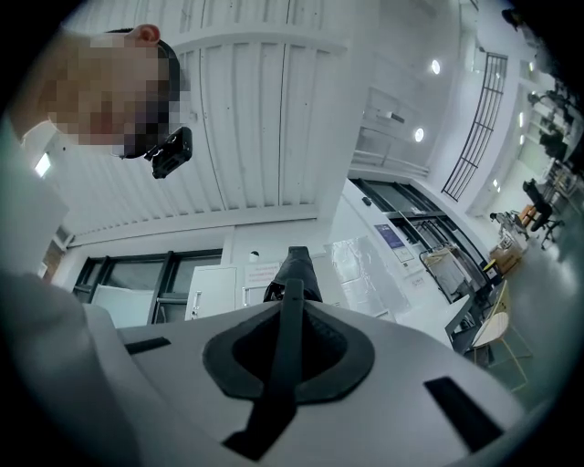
the spot at (363, 233) z distance from camera: 1.68 meters
distance from camera to the spot at (377, 233): 1.70 meters
range to the spot at (388, 275): 0.87 meters
camera range to the spot at (286, 212): 1.72 meters
the spot at (396, 213) distance to camera: 2.48 meters
